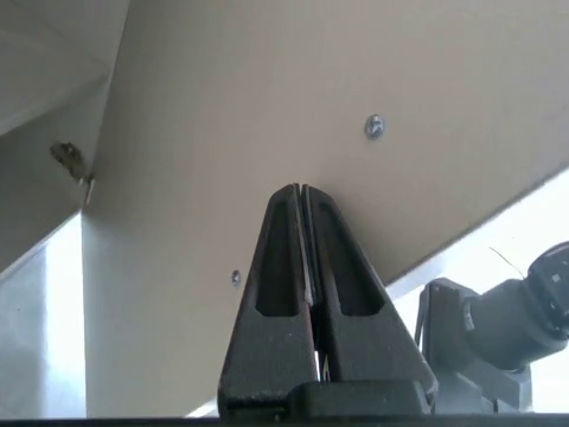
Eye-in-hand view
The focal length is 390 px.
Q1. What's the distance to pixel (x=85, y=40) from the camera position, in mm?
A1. Somewhere near 412 millimetres.

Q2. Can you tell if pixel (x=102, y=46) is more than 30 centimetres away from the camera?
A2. Yes

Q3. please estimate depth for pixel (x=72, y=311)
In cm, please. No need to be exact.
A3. Maybe 64 centimetres.

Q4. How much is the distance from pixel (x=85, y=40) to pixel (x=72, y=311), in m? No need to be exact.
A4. 0.44 metres

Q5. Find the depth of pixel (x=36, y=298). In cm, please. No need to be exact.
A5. 62 centimetres.

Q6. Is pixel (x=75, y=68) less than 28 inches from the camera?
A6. Yes

